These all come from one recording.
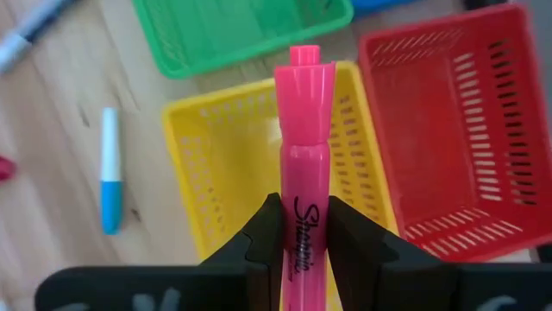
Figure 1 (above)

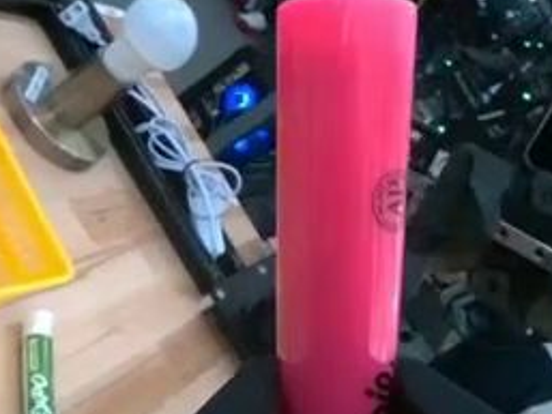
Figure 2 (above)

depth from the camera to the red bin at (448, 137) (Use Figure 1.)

Approximately 227 mm.

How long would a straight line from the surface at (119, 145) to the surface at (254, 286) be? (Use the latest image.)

Straight line: 185 mm.

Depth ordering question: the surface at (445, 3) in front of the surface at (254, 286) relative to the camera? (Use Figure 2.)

no

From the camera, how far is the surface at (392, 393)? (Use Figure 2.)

About 92 mm.

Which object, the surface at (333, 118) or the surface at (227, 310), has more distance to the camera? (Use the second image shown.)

the surface at (227, 310)

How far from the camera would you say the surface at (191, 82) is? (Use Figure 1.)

About 204 mm from the camera.

